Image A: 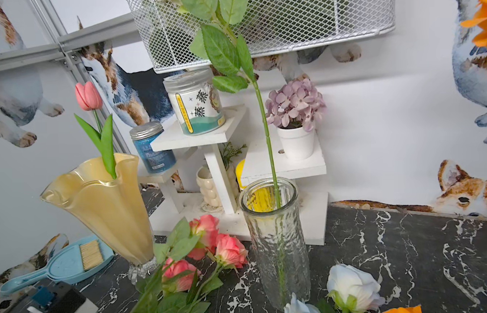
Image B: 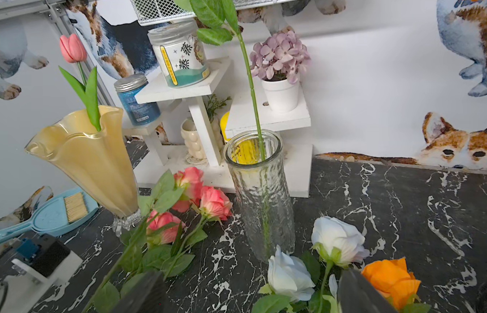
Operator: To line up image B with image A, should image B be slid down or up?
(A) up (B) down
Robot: (B)
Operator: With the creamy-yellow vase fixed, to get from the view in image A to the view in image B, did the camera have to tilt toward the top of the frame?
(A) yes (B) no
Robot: (B)
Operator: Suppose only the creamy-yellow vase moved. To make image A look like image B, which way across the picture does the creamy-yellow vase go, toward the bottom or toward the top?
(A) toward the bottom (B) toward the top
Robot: (B)
